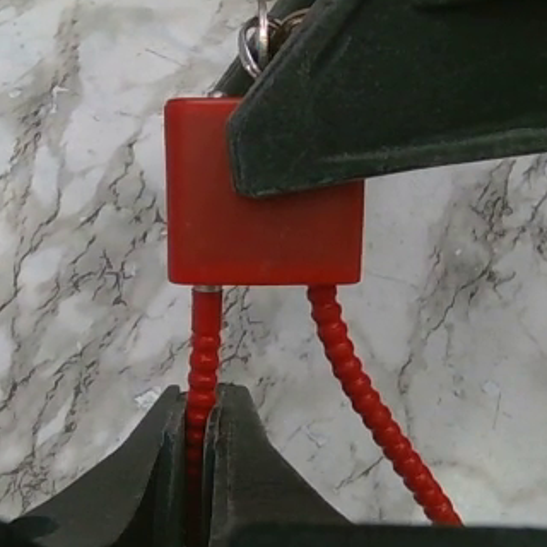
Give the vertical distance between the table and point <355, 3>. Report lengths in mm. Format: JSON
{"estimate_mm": 187}
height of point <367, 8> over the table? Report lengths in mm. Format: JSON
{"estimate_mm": 186}
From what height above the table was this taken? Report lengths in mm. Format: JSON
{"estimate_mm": 256}
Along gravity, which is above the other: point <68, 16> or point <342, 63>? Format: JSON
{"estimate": "point <342, 63>"}
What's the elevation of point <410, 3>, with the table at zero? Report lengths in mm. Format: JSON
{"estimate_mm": 187}
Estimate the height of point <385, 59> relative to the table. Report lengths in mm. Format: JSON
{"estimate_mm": 182}
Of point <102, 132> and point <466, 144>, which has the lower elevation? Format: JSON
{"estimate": "point <102, 132>"}
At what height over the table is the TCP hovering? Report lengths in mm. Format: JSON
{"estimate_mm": 110}
